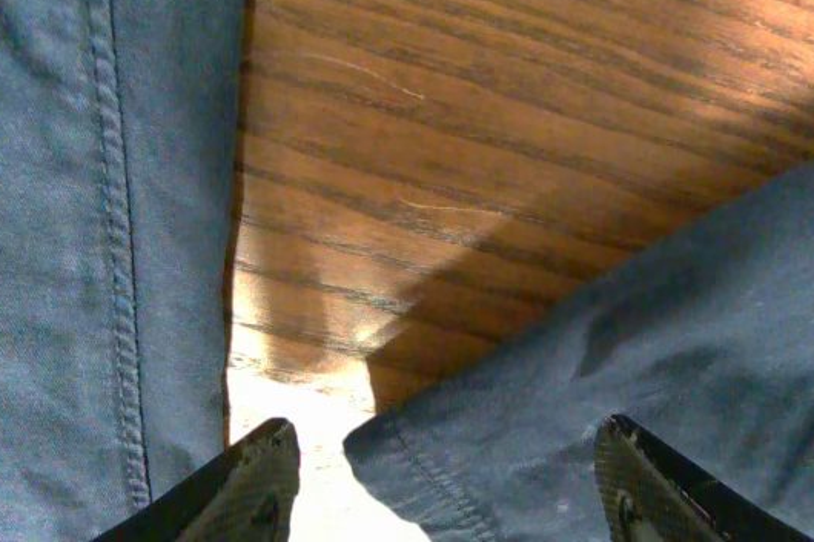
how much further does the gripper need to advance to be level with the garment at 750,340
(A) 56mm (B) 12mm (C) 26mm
C

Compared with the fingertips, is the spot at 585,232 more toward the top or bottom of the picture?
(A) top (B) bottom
A

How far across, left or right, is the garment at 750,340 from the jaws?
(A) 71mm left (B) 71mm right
B

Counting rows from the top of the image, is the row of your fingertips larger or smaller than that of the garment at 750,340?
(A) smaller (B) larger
B

